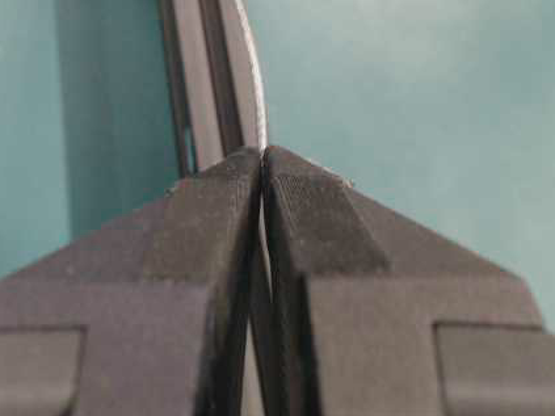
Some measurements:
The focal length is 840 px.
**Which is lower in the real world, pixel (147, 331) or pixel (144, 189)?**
pixel (144, 189)

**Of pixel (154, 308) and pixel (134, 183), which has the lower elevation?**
pixel (134, 183)

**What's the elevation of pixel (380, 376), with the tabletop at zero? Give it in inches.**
~6.1 inches

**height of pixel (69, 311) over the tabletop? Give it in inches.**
~5.7 inches

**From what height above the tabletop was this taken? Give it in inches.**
~8.2 inches

